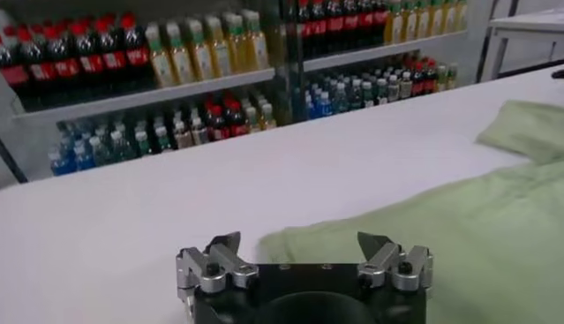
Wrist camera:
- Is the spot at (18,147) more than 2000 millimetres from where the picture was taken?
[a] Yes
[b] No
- b
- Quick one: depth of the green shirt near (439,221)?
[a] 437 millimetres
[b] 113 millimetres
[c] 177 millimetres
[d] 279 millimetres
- d
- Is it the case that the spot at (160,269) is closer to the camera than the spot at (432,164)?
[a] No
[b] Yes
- b
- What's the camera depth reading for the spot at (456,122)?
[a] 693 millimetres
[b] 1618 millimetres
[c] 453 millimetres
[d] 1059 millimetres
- c
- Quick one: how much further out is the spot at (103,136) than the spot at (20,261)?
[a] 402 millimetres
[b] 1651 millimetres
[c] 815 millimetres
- c
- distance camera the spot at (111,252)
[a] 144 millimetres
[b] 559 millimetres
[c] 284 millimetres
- c
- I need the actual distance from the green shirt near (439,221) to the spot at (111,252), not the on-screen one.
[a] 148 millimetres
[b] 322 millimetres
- b
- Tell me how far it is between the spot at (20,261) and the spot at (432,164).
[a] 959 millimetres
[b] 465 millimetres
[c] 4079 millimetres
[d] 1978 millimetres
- b
